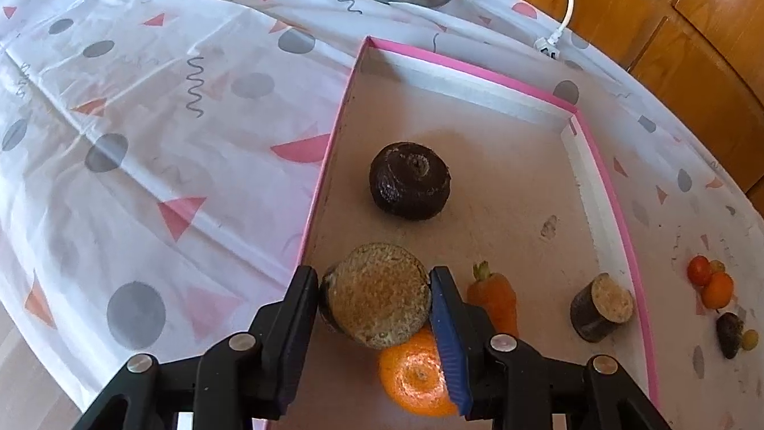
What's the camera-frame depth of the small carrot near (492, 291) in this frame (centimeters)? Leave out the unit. 14.8
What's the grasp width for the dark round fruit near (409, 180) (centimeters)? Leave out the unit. 4.2
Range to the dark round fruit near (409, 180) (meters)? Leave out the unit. 0.170
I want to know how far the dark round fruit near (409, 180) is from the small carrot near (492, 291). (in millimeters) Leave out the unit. 66
